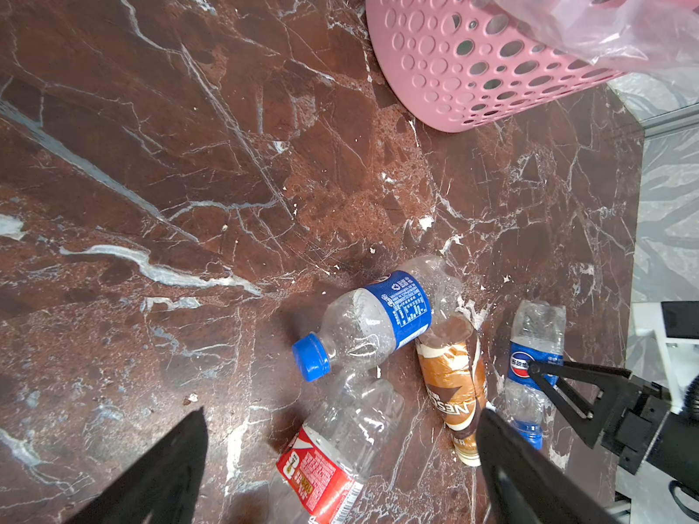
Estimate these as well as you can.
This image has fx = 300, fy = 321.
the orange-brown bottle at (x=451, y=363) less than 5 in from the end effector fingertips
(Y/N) N.
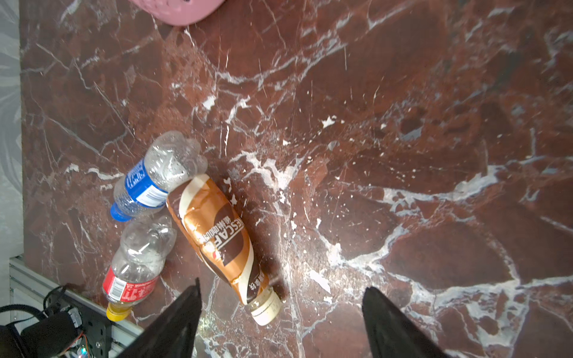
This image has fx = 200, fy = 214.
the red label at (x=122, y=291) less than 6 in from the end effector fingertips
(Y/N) N.
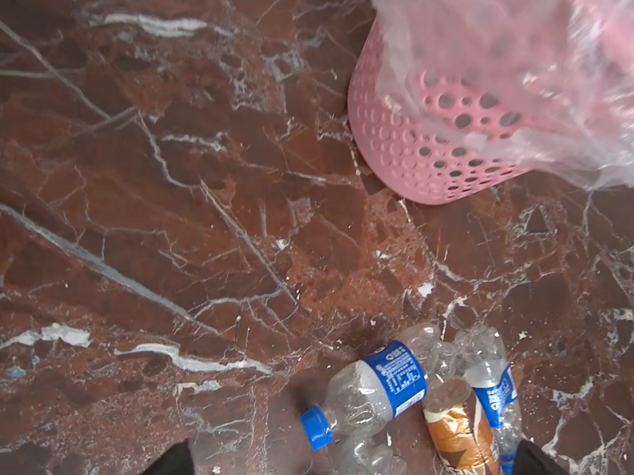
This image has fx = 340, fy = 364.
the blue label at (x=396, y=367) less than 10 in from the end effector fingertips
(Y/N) Y.
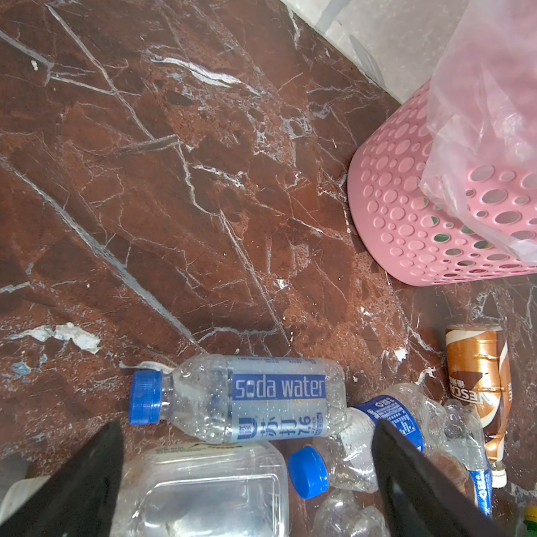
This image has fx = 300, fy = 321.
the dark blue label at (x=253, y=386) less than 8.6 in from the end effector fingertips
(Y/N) Y.
